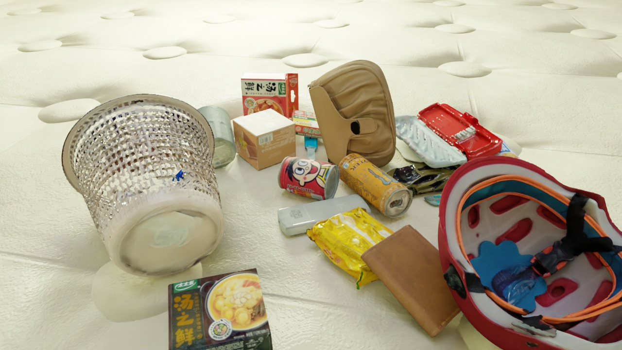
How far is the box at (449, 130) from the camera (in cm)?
87.1
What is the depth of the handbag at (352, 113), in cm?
83.7
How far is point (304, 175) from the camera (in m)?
0.751
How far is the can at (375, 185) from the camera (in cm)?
76.8
